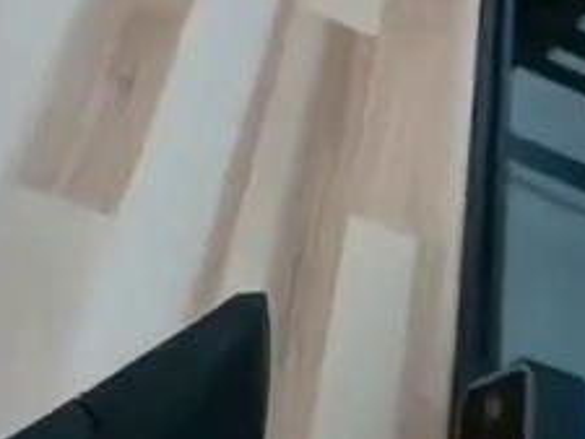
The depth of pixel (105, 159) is 32.4 centimeters.
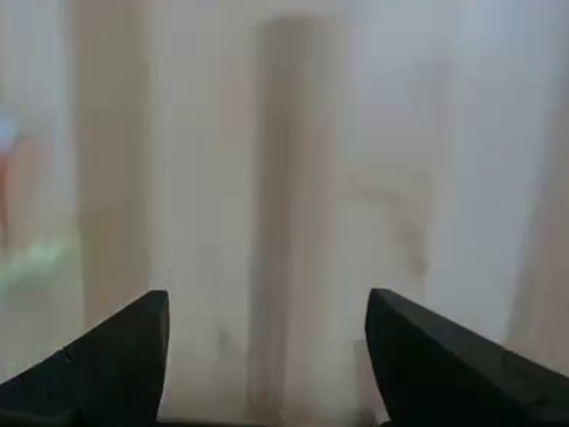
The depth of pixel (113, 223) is 23.6 centimeters.
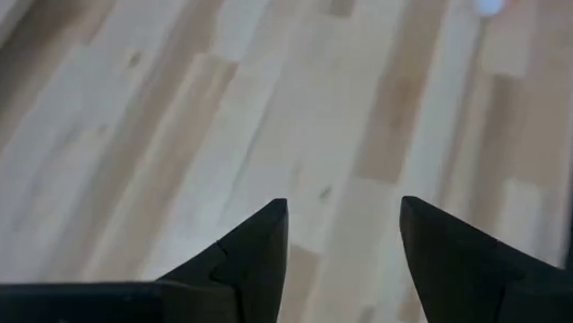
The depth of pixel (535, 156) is 29.4 centimeters.
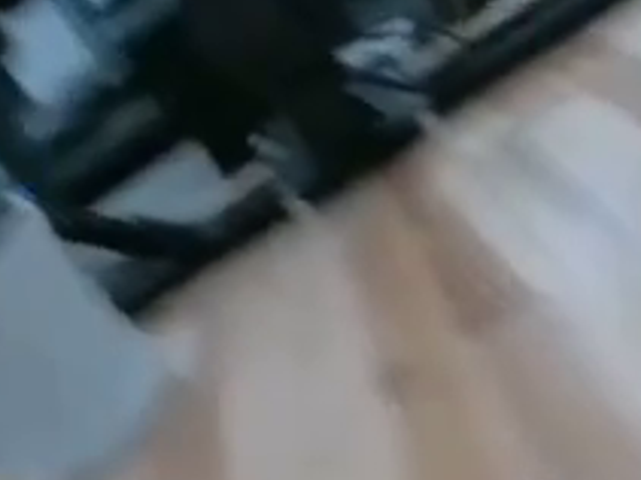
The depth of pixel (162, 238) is 75.1 centimeters.
